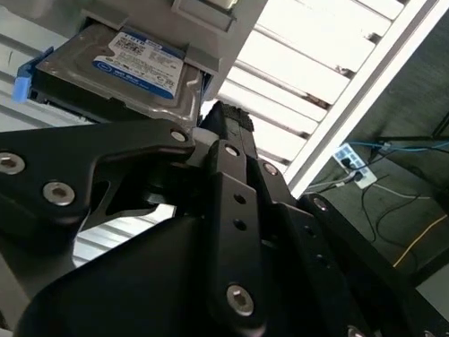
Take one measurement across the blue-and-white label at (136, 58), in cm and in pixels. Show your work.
Real span ~ 5.8 cm
Edges: (108, 46), (179, 78)
Span in pixels = sqrt((179 - 108)**2 + (78 - 46)**2) = 78 px
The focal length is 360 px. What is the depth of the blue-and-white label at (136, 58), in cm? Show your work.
Distance from the camera = focal length * real span / span in pixels = 360 * 5.8 / 78 = 26.8 cm
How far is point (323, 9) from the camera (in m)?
0.33
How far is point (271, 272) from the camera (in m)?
0.09
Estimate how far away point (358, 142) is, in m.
1.34
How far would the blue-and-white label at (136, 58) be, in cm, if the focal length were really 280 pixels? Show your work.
Distance from the camera = focal length * real span / span in pixels = 280 * 5.8 / 78 = 20.8 cm
